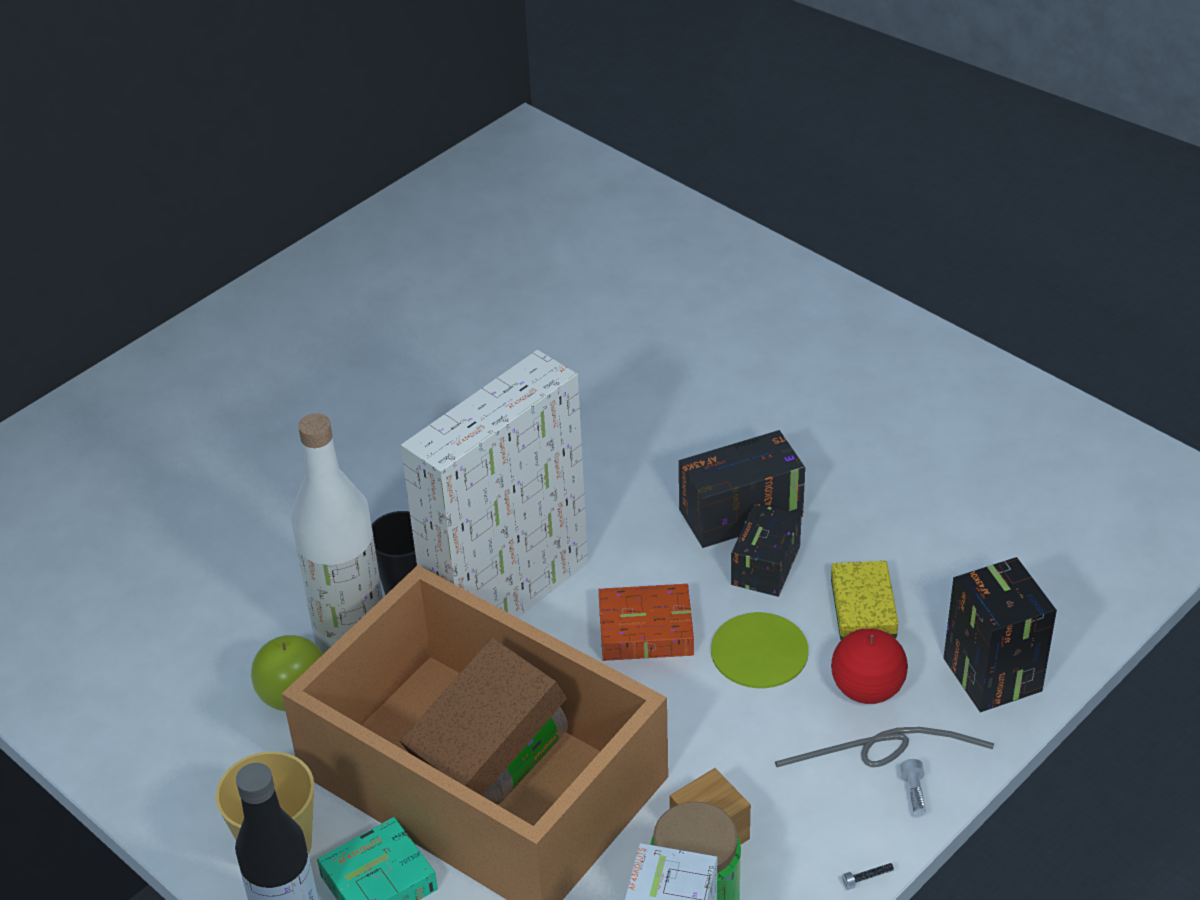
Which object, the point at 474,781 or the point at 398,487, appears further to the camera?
the point at 398,487

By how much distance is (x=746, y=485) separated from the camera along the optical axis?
7.122ft

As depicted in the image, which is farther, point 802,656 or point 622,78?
point 622,78

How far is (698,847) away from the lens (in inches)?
70.83

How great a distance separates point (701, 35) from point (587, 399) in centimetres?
244.6

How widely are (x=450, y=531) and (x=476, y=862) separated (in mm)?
315

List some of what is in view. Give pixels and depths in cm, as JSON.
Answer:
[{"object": "coaster", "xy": [759, 650], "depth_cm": 209.8}]

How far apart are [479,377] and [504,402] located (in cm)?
44.3

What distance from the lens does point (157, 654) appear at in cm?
212.7

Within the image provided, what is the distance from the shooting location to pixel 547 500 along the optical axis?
81.95 inches

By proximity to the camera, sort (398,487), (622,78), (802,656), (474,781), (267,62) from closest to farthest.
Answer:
(474,781) < (802,656) < (398,487) < (267,62) < (622,78)

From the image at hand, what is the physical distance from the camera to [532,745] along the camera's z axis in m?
1.957

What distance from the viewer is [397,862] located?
189.3 cm

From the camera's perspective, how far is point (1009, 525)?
7.285 ft

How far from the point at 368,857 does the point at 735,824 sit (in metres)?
0.340

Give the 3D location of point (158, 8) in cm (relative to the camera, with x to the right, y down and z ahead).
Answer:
(-49.0, -49.0, 228.5)

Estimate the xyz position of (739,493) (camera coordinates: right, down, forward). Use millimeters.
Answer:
(147, 46, 2175)

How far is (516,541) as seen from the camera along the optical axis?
207.4 cm
